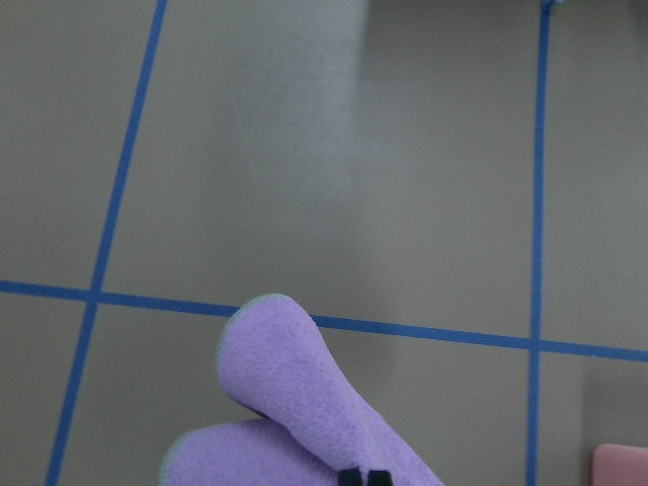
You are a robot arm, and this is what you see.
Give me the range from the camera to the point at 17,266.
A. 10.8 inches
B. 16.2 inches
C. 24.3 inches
B. 16.2 inches

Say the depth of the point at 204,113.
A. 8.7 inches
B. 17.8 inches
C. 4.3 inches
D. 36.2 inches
B. 17.8 inches

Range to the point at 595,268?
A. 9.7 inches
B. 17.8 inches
B. 17.8 inches

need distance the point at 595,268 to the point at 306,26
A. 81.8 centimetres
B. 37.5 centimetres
B. 37.5 centimetres

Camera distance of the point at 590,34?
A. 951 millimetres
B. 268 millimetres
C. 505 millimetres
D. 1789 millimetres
C. 505 millimetres

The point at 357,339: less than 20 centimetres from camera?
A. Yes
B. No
B. No

